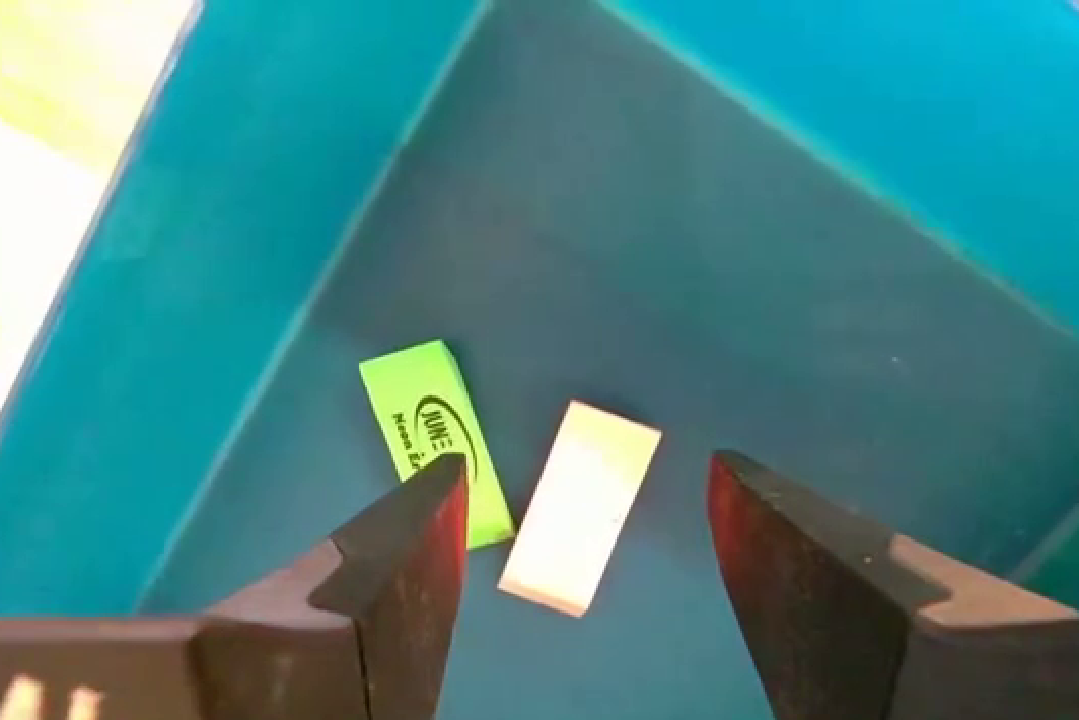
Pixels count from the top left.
Where along the depth axis is the dark blue bin at [846, 305], counting from the camera (cm)? -> 14.0
How much is the width of the pale eraser at [581, 510] (cm)? -> 2.1
What distance is the green eraser at [424, 430] from the camera at (cm)? -> 14.4
